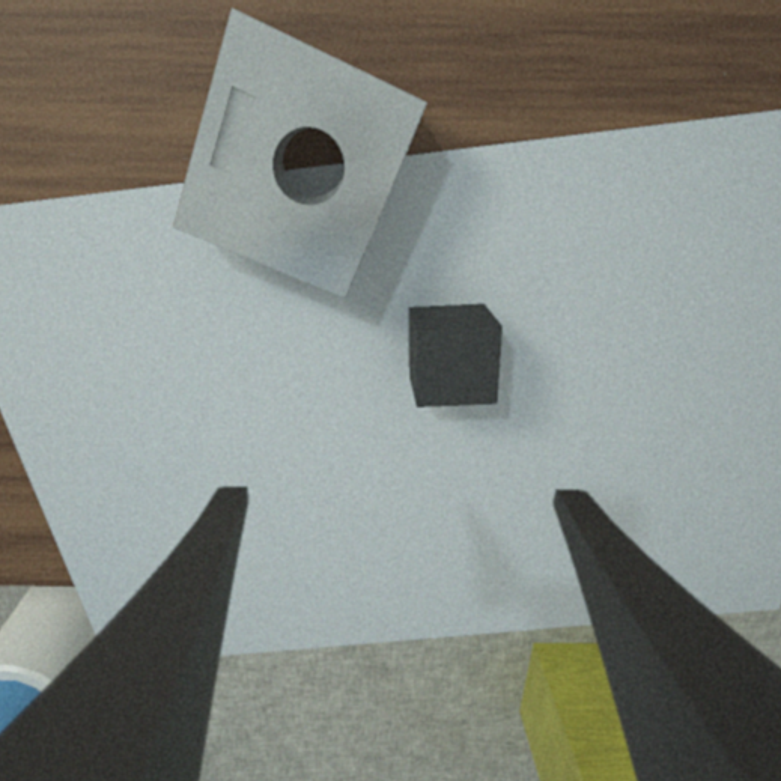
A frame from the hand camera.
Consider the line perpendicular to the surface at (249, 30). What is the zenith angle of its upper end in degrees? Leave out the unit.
0

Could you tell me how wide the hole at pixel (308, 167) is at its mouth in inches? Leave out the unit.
1.4

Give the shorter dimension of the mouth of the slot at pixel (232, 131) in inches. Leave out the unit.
0.5

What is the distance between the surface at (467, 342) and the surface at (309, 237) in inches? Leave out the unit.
4.0

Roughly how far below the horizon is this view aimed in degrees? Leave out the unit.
66

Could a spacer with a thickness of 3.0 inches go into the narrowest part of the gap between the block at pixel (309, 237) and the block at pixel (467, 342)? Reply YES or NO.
NO

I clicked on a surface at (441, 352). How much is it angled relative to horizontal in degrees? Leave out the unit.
0

